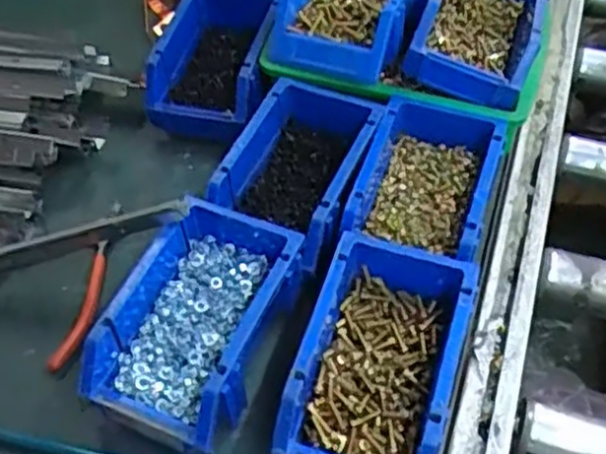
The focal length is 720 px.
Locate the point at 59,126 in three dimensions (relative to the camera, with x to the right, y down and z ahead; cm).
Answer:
(-22.7, -9.4, 66.4)

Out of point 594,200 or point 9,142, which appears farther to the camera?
point 594,200

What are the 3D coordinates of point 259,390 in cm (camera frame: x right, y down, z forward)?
(-3.2, 11.9, 53.0)

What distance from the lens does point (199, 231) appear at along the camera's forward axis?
55.5 centimetres

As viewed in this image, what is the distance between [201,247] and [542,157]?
34.3cm

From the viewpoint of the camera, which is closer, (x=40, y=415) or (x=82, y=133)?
(x=40, y=415)

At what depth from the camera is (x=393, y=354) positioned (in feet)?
1.711

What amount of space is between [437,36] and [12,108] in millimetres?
395

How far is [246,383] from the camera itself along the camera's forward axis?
0.531 metres

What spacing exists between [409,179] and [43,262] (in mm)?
312

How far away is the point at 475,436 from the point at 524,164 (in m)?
0.271

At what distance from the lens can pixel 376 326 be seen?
53.2cm

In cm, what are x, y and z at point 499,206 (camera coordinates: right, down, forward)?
(17.5, -1.9, 64.2)

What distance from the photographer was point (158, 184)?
688 millimetres

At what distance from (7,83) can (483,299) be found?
472 mm

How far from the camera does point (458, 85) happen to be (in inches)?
23.05

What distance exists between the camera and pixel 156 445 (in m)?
0.499

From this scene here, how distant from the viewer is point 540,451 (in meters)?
0.543

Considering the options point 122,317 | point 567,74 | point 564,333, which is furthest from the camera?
point 564,333

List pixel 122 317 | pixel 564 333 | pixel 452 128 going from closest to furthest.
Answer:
pixel 122 317 < pixel 452 128 < pixel 564 333

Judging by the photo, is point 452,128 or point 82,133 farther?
point 82,133

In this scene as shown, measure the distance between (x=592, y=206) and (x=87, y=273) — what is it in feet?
3.866

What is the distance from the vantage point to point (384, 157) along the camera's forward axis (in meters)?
0.619
